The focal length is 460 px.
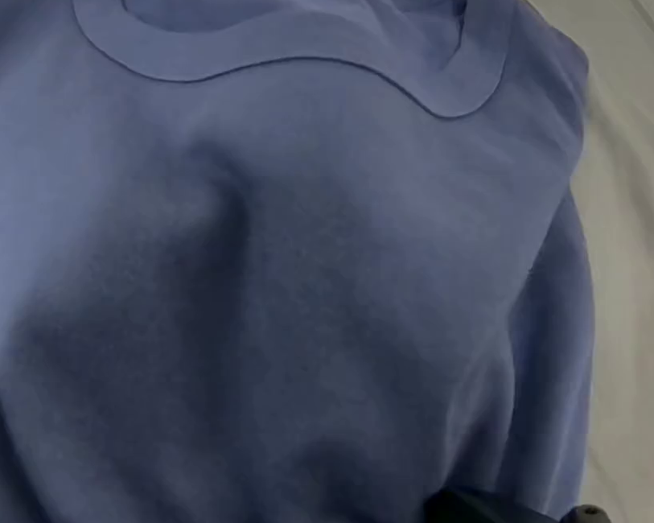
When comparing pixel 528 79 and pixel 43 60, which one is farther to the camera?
pixel 528 79

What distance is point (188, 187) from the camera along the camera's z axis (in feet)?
0.316

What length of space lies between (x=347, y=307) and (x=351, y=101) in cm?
5.1

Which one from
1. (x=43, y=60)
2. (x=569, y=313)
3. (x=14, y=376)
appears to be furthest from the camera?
(x=569, y=313)

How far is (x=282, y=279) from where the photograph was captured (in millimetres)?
101

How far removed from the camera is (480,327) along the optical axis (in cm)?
10.8

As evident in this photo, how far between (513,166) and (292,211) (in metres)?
0.072

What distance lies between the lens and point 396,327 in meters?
0.101

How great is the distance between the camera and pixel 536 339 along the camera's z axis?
0.133 metres

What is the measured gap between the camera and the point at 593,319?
0.131m

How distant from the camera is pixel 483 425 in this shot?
0.110m

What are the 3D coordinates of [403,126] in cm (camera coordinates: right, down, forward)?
(2.1, -3.5, 11.8)

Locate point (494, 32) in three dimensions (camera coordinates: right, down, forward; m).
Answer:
(0.063, -0.078, 0.145)

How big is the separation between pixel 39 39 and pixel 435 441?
0.484 ft

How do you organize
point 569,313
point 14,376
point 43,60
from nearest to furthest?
point 14,376, point 43,60, point 569,313

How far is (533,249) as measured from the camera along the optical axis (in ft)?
0.412

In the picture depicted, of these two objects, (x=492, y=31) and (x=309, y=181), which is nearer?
(x=309, y=181)

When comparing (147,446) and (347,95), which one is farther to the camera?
(347,95)

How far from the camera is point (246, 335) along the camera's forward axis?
9.8 centimetres

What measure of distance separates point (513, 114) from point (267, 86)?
0.081m

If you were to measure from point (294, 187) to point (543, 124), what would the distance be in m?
0.093

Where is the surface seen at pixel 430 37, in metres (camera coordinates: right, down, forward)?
(0.037, -0.072, 0.139)

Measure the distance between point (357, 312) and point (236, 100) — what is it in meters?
0.058
